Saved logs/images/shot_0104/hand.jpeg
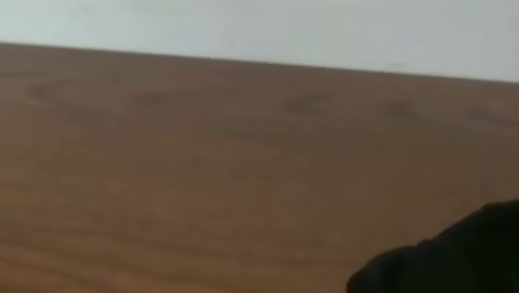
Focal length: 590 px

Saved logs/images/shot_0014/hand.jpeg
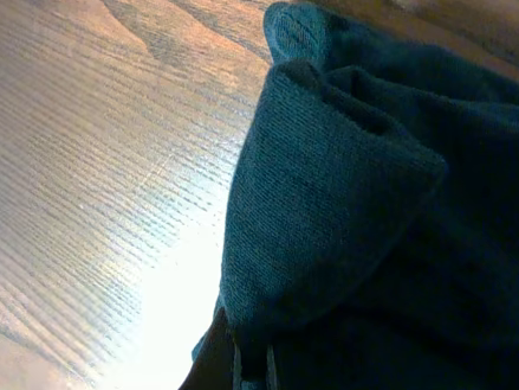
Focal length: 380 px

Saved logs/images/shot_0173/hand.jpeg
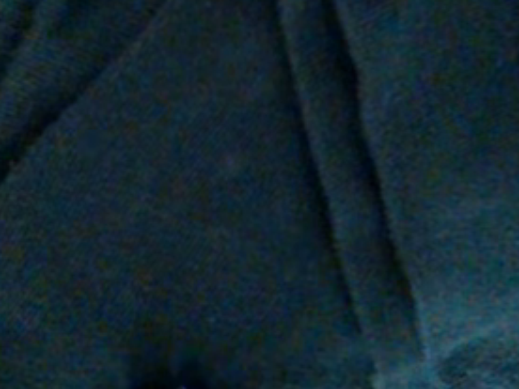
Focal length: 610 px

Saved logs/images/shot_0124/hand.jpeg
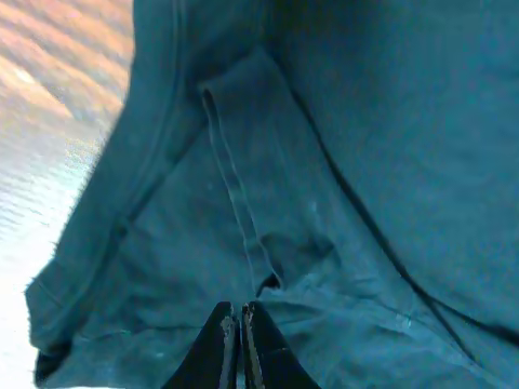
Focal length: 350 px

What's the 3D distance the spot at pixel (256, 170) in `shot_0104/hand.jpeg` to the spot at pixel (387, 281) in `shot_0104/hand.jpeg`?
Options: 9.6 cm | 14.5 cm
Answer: 14.5 cm
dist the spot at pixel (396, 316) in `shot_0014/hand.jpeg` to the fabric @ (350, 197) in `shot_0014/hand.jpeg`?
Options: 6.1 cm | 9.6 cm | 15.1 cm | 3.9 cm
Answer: 6.1 cm
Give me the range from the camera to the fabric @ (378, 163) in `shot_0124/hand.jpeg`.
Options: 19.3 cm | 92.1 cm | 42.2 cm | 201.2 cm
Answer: 19.3 cm
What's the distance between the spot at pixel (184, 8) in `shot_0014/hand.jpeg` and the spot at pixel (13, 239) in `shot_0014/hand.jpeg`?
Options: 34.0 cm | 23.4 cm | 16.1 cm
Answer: 16.1 cm
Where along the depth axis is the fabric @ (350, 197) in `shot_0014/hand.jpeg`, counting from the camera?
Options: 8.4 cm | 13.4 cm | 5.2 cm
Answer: 8.4 cm
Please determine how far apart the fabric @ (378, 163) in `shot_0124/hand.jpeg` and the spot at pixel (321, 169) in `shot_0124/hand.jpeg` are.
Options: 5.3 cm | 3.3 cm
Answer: 3.3 cm
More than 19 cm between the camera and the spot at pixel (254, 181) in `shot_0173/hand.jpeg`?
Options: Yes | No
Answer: No
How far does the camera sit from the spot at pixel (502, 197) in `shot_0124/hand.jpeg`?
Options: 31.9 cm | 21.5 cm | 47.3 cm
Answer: 21.5 cm
